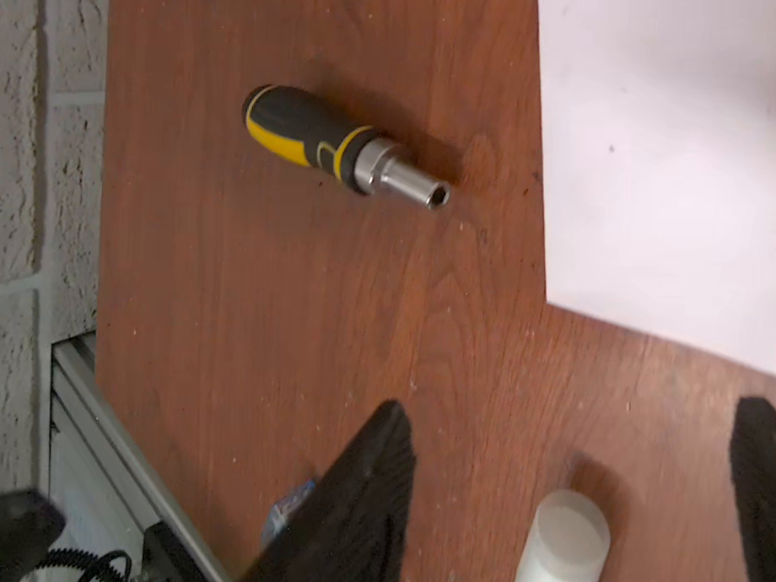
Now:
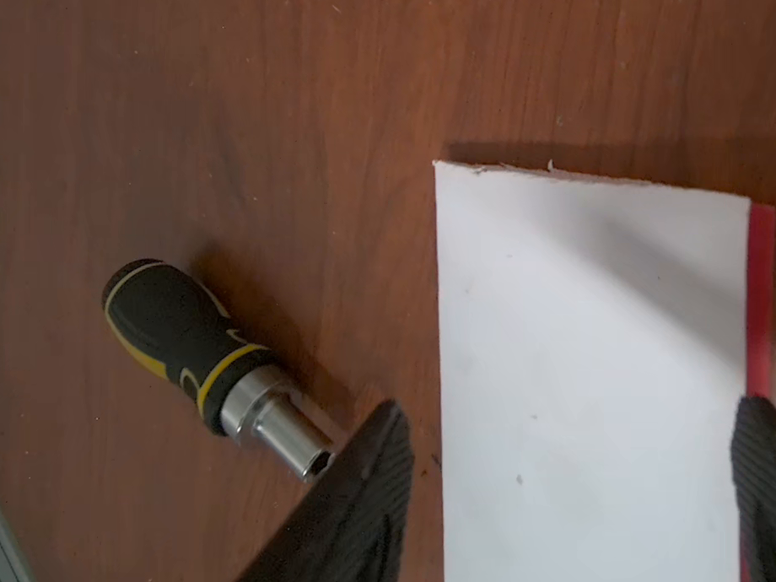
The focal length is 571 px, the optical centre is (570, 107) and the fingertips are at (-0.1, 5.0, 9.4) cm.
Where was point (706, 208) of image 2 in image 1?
out of view
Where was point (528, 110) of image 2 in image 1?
out of view
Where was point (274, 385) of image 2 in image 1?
[394, 145]
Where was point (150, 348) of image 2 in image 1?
[289, 133]
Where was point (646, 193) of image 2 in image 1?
out of view
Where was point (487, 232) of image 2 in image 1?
out of view
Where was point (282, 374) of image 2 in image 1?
[399, 142]
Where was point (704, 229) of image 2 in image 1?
out of view
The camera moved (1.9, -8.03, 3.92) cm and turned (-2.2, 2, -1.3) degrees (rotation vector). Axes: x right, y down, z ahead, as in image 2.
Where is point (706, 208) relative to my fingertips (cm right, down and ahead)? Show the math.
Same point in image 1: out of view, so can't triangulate
Estimated depth ≈ 11.1 cm
Right of the camera = (x - centre x) * depth / focal length = (706 - 570) * 11.1 / 571 = 2.6 cm
Down from the camera = (y - centre y) * depth / focal length = (208 - 107) * 11.1 / 571 = 2.0 cm
Offset = (right, down, depth) - fingertips = (2.6, 2.0, 11.1) - (-0.1, 5.0, 9.4) = (2.7, -3.0, 1.7) cm
If I closed now, would that point be between the fingertips? no
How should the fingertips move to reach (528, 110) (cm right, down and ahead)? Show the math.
Same point in image 1: out of view, so can't triangulate
Estimated depth ≈ 14.1 cm
Right of the camera = (x - centre x) * depth / focal length = (528 - 570) * 14.1 / 571 = -1.0 cm
Down from the camera = (y - centre y) * depth / focal length = (110 - 107) * 14.1 / 571 = 0.1 cm
Offset = (right, down, depth) - fingertips = (-1.0, 0.1, 14.1) - (-0.1, 5.0, 9.4) = (-0.9, -4.9, 4.7) cm
If I closed now, would that point be between the fingertips? no
